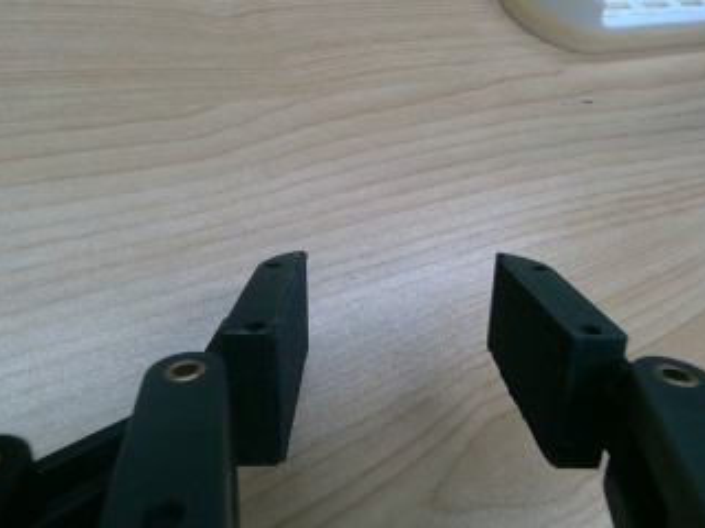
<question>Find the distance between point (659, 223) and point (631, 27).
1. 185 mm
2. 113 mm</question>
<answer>2.</answer>
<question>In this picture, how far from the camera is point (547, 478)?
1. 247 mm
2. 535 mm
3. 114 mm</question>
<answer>3.</answer>
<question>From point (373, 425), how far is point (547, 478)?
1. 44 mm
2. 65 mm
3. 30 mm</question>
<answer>1.</answer>
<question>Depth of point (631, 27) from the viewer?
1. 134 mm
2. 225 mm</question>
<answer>2.</answer>
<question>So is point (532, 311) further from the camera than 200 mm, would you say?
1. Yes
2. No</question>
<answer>2.</answer>
